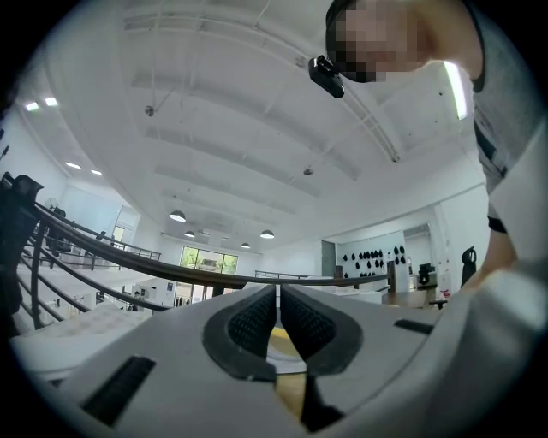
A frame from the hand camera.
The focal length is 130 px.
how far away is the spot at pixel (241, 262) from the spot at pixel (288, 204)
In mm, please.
4196 mm.

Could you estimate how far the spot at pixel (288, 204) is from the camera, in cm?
507.7 cm.

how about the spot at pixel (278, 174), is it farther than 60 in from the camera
Yes.

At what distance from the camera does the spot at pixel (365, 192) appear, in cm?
342.2 cm.

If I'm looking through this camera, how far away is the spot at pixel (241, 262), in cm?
679.6 cm.

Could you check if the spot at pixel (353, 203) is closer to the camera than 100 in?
No.

